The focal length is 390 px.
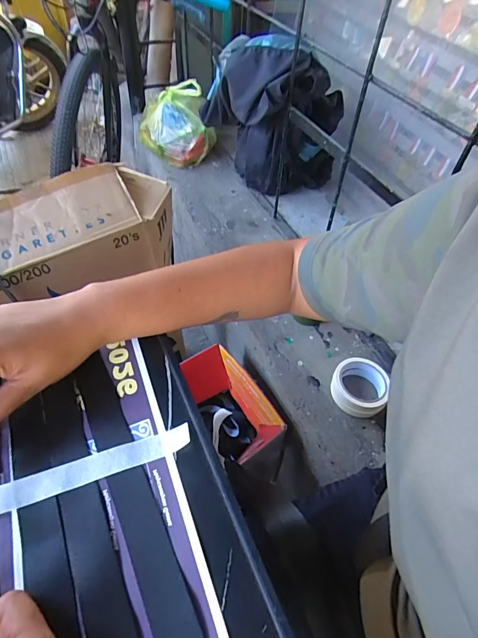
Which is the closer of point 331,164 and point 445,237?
point 445,237

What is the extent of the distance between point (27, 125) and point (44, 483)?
2208 mm

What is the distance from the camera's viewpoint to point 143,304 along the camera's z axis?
12.87 inches

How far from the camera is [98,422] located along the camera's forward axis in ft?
0.973

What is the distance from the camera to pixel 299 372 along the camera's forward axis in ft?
2.344

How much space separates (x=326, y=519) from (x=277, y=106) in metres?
0.716

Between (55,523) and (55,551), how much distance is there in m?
0.017

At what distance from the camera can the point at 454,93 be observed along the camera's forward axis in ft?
2.343

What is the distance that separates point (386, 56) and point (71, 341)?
902 mm

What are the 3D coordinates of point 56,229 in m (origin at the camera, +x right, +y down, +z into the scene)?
(-0.289, -0.142, 0.612)

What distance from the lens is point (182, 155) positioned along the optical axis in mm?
1075

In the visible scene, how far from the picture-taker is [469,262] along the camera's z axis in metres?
0.221

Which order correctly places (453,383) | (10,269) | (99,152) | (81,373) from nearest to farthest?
(453,383), (81,373), (10,269), (99,152)

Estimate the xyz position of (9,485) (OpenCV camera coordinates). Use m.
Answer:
(-0.156, 0.113, 0.262)

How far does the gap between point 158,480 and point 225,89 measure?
2.636 ft

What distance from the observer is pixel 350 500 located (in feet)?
1.440

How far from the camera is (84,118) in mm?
1199

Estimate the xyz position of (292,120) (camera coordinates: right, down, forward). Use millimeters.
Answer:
(110, -411, 800)

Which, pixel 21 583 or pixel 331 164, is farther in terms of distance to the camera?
pixel 331 164

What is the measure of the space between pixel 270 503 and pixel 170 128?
98.0 centimetres

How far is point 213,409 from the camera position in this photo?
0.838 m

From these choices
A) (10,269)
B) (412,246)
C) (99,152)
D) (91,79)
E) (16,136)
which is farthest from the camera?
(16,136)

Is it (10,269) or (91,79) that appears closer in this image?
(10,269)
